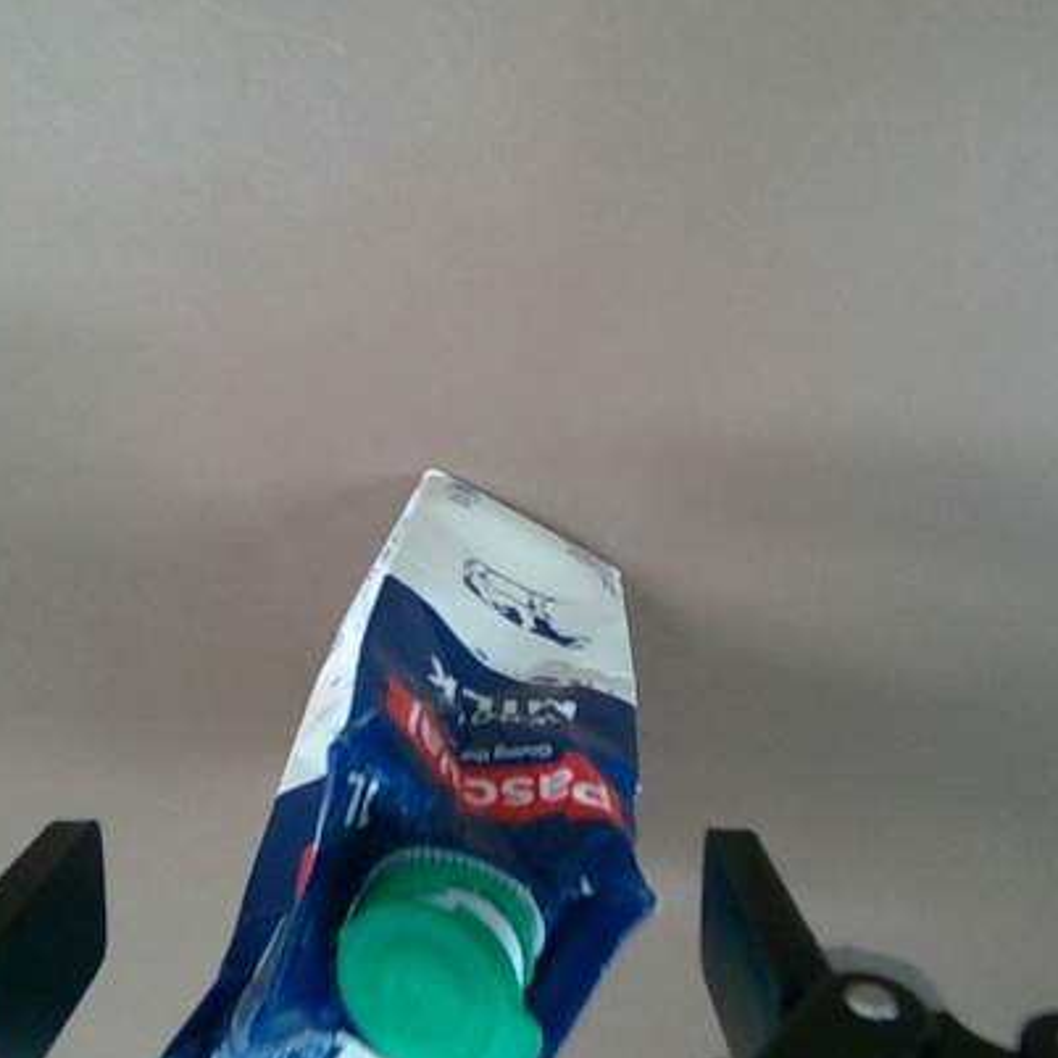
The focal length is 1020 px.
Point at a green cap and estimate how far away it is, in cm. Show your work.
Position in the image: (440, 940)
Edge pixels: (342, 929), (522, 998)
Span in the image = √((522 − 342)² + (998 − 929)²) = 193 px
True span ≈ 2.9 cm
Depth = focal length × true span ÷ span in the image = 1020 × 2.9 ÷ 193 = 15.3 cm
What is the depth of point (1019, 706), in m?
0.341
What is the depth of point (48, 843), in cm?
13.9
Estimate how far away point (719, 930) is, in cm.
13.7
